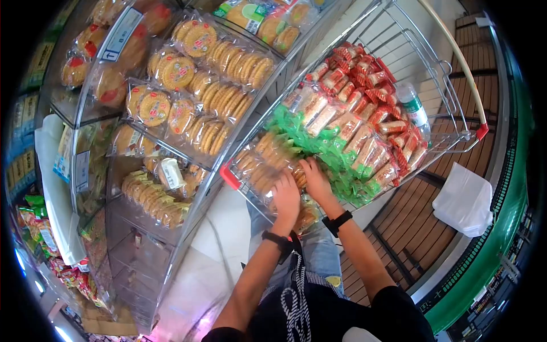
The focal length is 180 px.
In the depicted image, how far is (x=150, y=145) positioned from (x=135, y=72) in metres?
0.22

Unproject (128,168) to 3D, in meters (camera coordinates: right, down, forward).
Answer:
(-0.481, -0.021, 0.440)

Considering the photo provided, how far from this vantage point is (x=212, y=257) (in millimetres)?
1505

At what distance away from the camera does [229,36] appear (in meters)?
0.32

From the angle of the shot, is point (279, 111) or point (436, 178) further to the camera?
point (436, 178)

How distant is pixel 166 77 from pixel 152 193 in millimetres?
358

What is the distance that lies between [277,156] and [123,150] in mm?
450

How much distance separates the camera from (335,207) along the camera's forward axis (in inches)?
16.60

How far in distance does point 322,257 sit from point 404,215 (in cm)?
96.1

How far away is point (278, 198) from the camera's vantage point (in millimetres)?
472

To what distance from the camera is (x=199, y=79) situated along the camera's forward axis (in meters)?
0.36

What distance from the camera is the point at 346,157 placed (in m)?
0.36

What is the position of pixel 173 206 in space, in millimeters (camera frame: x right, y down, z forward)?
(-306, 99, 477)

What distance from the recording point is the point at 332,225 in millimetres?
416

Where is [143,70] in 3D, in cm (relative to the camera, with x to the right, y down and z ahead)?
(-31.3, -25.4, 28.0)

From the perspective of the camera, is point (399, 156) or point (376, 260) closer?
point (376, 260)

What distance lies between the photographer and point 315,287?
15.50 inches

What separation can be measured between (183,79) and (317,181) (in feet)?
1.43

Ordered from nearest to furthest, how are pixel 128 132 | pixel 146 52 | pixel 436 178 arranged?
pixel 146 52
pixel 128 132
pixel 436 178

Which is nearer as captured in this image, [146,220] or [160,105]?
[160,105]

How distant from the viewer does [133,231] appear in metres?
0.65

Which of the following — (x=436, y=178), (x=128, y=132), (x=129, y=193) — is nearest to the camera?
(x=128, y=132)

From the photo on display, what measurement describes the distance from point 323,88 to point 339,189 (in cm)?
30.7
